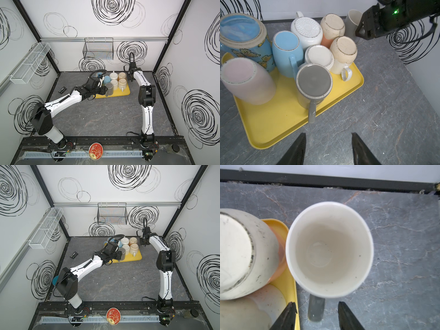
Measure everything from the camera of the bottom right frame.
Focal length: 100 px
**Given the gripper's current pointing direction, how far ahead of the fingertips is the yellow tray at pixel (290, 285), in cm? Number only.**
7.1

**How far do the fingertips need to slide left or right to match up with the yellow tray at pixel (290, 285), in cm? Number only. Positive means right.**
-4.7

